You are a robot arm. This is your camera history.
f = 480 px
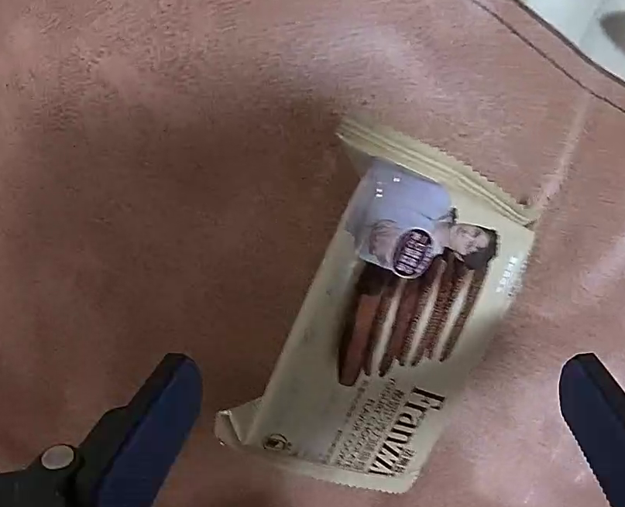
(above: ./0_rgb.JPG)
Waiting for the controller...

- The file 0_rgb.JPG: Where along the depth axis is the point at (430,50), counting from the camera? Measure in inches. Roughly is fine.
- roughly 5 inches
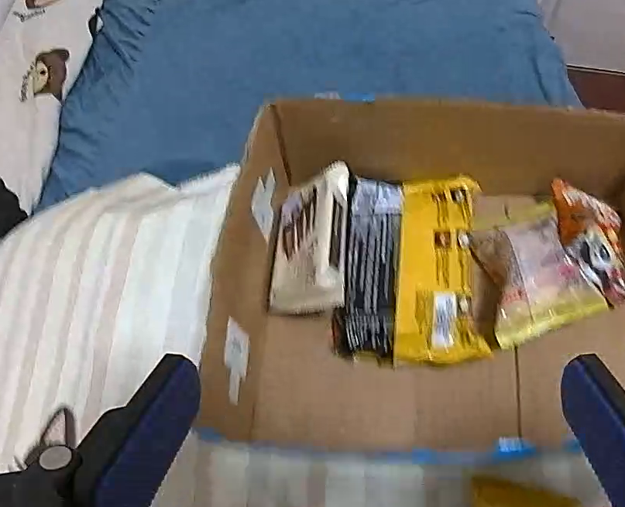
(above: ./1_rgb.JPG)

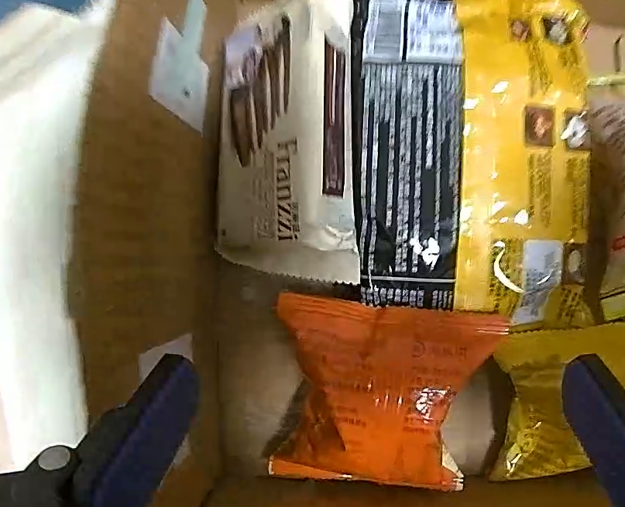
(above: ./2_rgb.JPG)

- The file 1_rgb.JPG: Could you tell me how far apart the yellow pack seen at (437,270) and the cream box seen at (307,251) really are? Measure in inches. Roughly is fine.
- roughly 4 inches
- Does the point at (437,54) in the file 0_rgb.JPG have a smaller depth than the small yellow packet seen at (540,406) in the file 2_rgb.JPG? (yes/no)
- yes
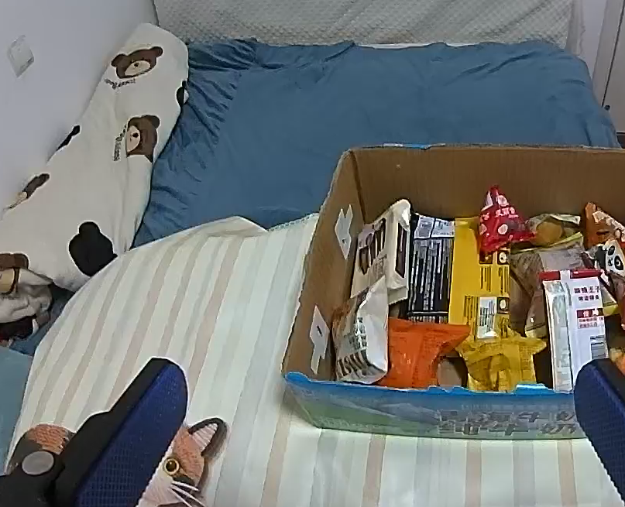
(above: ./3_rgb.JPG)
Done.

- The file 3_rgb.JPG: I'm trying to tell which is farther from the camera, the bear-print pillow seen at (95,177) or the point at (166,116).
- the point at (166,116)
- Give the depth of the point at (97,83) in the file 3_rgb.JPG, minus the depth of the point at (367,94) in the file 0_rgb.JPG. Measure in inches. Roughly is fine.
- 49 inches
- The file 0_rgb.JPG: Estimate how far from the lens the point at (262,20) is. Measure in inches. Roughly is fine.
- roughly 5 inches
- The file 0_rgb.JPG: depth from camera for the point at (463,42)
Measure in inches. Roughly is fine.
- roughly 5 inches
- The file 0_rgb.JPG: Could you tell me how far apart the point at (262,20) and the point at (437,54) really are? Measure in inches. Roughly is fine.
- roughly 2 inches
